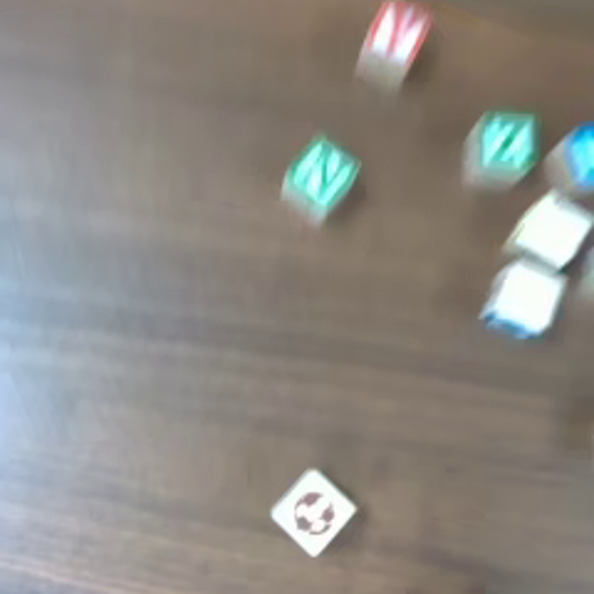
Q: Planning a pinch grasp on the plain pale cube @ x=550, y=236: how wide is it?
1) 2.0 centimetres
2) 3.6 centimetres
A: 2
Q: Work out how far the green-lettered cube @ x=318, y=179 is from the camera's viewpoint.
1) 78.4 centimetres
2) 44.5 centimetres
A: 2
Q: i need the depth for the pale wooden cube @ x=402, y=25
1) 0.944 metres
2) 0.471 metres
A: 2
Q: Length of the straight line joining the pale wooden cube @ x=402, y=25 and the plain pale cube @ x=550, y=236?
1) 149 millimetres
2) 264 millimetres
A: 1
